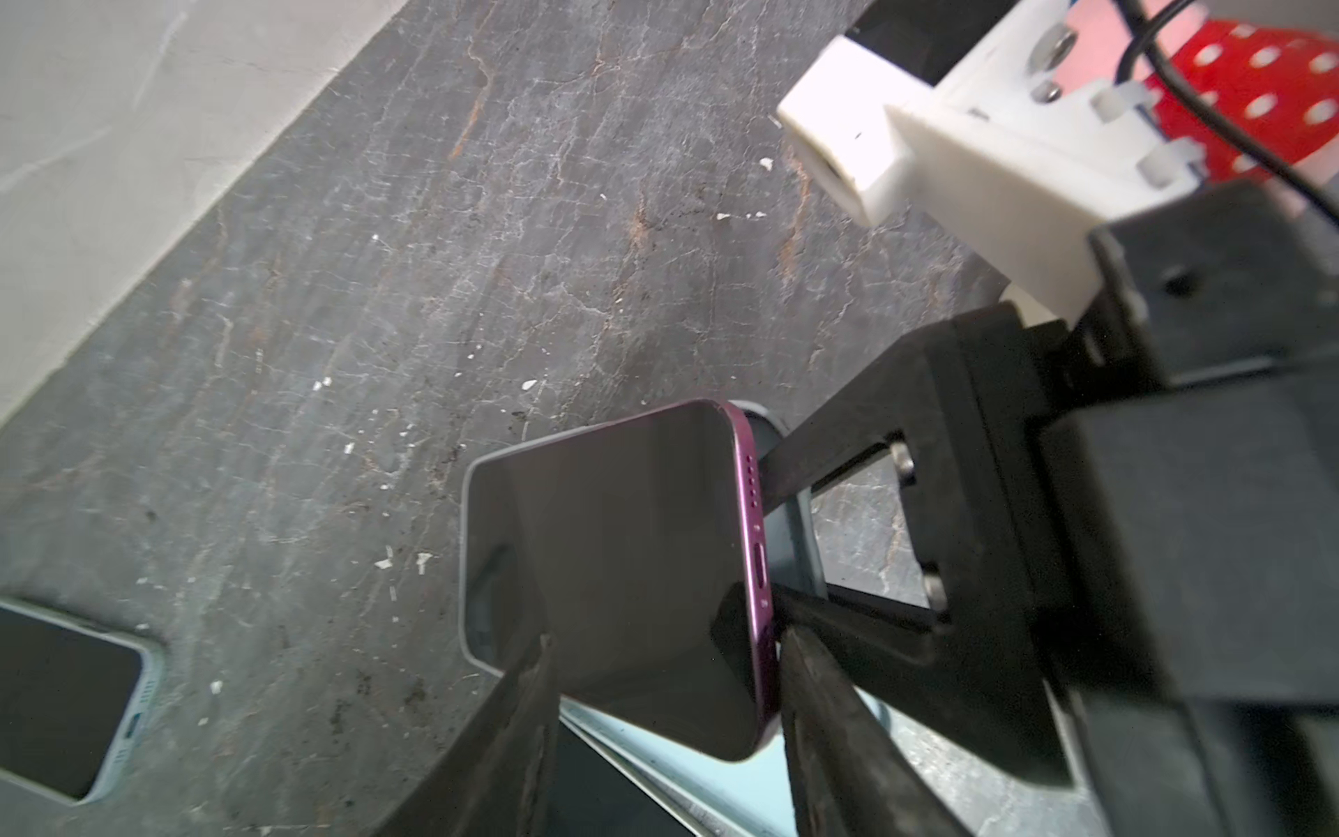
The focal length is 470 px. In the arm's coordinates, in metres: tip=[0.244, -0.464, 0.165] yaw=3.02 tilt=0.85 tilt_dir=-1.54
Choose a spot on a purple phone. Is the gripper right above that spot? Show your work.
Purple phone: pixel (616, 566)
Going straight down, the gripper lands at: (676, 658)
Error right in the image ≈ -0.016 m
Error up in the image ≈ 0.019 m
Image right, in the arm's axes = (cos(yaw), sin(yaw)) = (cos(3.02), sin(3.02)) = (-0.993, 0.121)
Image up, in the arm's axes = (-sin(yaw), cos(yaw)) = (-0.121, -0.993)
Move = error right * image right + error up * image up = -0.016 * (-0.993, 0.121) + 0.019 * (-0.121, -0.993) = (0.014, -0.021) m
Goal = tip + move = (0.244, -0.464) + (0.014, -0.021) = (0.258, -0.485) m
Distance to move = sqrt(0.014^2 + (-0.021)^2) = 0.025 m
Lined up (within 0.02 m)? 0.025 >= 0.02, so no
